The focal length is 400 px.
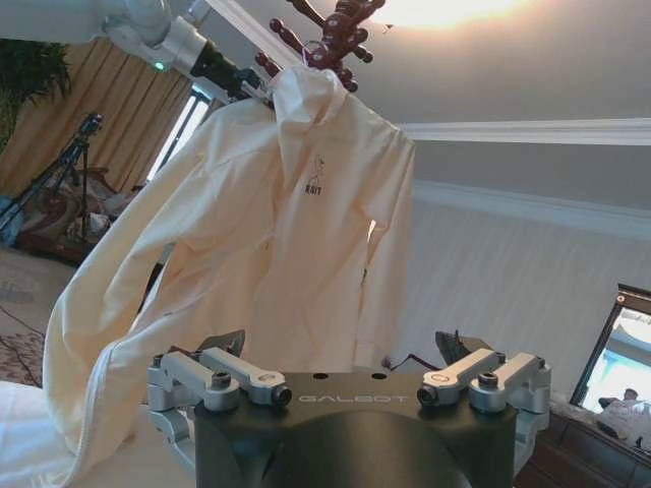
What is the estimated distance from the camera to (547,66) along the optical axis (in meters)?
2.27

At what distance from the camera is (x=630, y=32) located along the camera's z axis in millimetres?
1842

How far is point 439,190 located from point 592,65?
2.51 meters

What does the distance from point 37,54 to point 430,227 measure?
162.67 inches

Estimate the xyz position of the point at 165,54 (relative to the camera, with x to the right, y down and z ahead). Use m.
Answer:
(-0.252, -0.312, 0.639)

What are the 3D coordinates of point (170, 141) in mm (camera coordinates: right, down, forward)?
(-1757, -1227, 4631)

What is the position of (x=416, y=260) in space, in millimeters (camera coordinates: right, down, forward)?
(1058, 155, 4413)

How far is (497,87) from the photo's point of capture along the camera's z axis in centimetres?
266.8

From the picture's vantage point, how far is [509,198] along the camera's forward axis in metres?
3.90

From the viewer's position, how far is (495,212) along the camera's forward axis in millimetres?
3972

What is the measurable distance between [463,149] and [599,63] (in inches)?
55.48

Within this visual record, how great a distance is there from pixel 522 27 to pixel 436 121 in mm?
1409

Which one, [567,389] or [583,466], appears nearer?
[583,466]

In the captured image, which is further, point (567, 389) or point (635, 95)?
point (567, 389)

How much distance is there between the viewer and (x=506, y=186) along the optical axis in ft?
12.38

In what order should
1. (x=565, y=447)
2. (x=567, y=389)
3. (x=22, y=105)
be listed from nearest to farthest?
(x=565, y=447) < (x=567, y=389) < (x=22, y=105)

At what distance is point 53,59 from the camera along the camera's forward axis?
3551 millimetres

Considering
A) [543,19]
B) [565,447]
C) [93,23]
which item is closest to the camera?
[93,23]

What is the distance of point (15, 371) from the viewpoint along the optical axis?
5.464ft

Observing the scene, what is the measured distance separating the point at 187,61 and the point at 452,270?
3.80 meters

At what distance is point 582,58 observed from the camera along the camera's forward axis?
2.11 m

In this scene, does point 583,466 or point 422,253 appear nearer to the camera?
point 583,466

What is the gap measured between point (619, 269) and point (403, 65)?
2.26 meters
